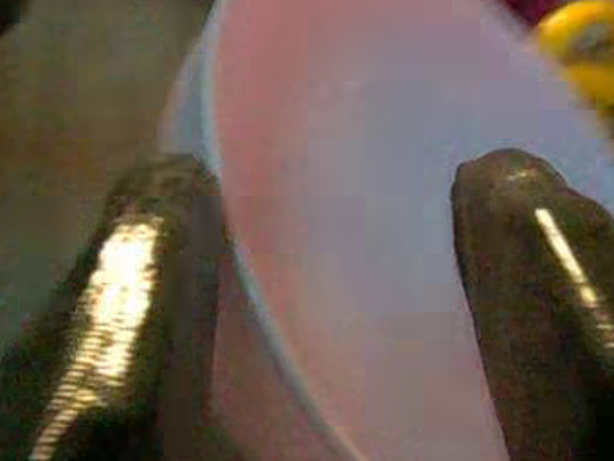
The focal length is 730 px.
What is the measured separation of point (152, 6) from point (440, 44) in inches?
3.29

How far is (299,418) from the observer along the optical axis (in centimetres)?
10.0

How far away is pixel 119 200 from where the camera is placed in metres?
0.08

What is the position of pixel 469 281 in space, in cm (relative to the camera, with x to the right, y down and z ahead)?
(2.1, 0.6, 9.4)

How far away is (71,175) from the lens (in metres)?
0.17

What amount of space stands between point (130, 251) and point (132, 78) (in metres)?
0.13

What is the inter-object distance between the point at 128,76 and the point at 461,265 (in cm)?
12.5

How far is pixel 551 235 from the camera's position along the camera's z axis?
7.4 cm

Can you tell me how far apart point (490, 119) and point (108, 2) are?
11.3 cm

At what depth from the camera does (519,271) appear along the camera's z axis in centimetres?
7.7

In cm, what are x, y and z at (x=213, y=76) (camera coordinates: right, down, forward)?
(-1.5, -2.5, 11.5)

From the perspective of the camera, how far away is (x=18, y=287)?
156 mm

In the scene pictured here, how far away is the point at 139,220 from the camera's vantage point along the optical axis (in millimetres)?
77

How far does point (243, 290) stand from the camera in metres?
0.10

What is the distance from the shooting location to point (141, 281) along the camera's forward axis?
0.225ft

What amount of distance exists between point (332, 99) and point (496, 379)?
10.4 cm

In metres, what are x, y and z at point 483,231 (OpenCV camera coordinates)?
(0.021, 0.000, 0.087)
